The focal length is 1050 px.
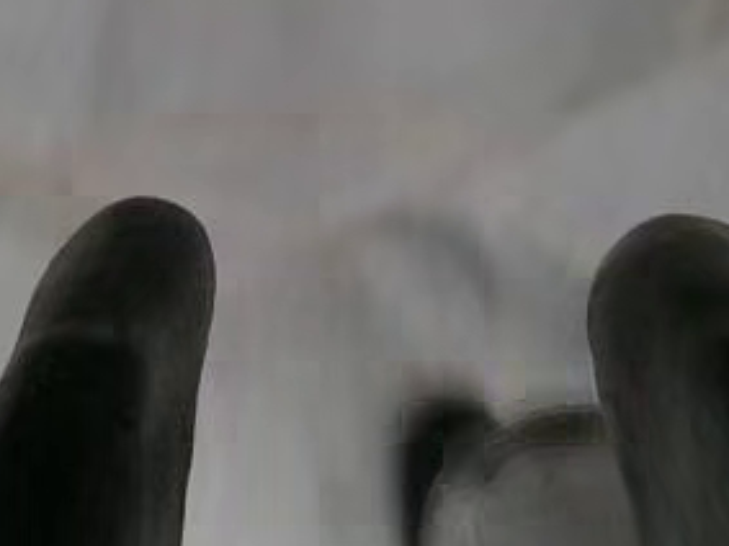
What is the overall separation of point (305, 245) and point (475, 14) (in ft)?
0.57

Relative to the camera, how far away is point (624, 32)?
0.64 metres

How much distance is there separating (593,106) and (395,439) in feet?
0.78

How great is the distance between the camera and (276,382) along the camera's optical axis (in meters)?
0.64

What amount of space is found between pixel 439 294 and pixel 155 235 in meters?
0.55

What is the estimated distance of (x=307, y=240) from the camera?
641 mm

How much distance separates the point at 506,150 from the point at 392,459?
0.20 m

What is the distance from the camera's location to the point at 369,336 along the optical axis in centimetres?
64.5

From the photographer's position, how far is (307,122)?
2.087 feet

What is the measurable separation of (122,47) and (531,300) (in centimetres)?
29.5

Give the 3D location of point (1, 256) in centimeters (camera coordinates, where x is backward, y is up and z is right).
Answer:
(-63.5, 1.0, -22.3)

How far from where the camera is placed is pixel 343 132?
0.64m

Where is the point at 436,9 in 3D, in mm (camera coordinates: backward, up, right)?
(-635, 160, 44)

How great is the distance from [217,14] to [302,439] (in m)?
0.27

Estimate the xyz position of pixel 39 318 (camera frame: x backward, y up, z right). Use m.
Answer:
(-0.089, -0.004, -0.028)

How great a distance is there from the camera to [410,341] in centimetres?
64.7

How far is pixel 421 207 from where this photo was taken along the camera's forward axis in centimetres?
64.2

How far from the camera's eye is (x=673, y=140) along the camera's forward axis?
647mm
